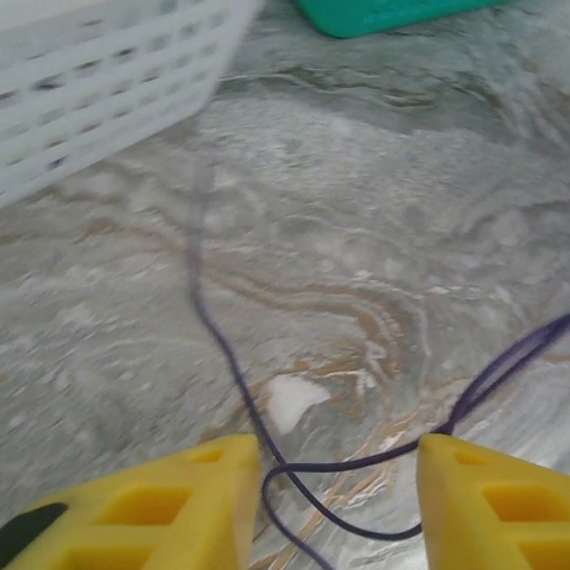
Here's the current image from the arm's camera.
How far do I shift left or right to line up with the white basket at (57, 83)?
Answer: 6.7 cm left
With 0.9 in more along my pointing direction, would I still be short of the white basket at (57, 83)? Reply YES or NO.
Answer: YES
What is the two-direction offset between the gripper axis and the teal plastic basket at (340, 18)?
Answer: 0.1 cm right / 9.2 cm up
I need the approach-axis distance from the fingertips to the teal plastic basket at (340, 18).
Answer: 18.6 cm
